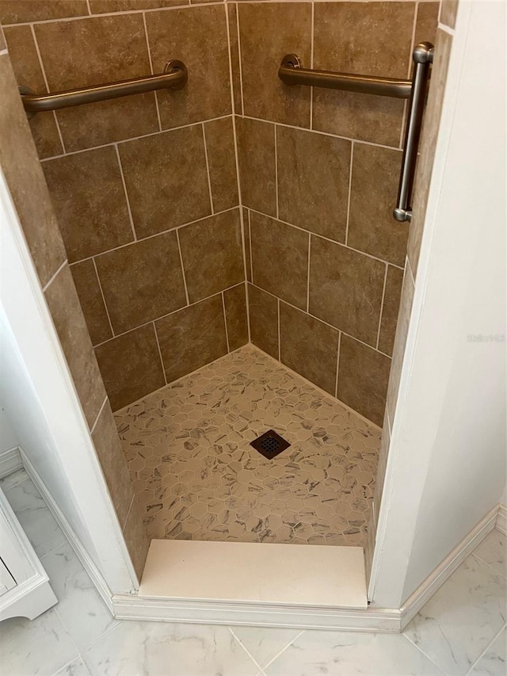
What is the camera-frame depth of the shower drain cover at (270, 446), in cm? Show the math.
Edges: (250, 444), (290, 444)
Actual span parallel to the image plane: about 13.3 cm
Span in the image = 290 - 250 = 40 px
Focal length: about 500 px
Distance from the camera = focal length * actual span / span in the image = 500 * 13.3 / 40 = 166.2 cm
